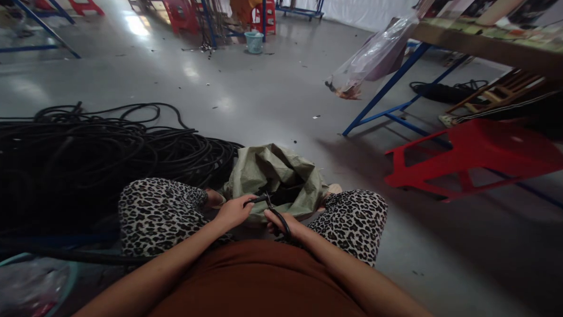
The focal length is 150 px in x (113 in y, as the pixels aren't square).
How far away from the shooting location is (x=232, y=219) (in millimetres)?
338

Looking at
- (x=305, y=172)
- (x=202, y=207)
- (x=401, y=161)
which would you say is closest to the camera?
(x=202, y=207)

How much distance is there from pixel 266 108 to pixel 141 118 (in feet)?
3.21

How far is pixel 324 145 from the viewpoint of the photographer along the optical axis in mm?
1136

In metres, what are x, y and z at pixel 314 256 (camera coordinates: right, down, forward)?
(0.068, 0.275, 0.329)

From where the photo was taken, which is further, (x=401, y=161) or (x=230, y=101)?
(x=230, y=101)

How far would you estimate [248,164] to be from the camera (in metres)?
0.72

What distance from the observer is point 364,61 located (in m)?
0.61

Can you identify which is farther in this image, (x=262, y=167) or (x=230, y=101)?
(x=230, y=101)

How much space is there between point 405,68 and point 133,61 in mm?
2541

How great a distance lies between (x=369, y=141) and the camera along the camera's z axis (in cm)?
123.2

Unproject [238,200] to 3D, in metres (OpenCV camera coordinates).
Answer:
(-0.110, 0.140, 0.383)

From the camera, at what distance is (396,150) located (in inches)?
41.27

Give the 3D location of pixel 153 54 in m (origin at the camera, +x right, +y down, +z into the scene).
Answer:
(-1.571, -1.698, 1.734)

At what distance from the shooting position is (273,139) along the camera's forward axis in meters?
1.12

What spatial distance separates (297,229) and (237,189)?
0.992 feet

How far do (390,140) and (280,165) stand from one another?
1098 mm

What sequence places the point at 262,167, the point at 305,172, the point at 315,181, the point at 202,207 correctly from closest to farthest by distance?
the point at 202,207, the point at 315,181, the point at 305,172, the point at 262,167

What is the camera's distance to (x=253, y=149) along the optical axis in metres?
0.74

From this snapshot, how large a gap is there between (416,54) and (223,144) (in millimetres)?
1112

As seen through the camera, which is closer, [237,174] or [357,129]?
[237,174]

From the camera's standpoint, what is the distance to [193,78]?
1.54 meters

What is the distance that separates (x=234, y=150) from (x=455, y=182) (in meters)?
1.37
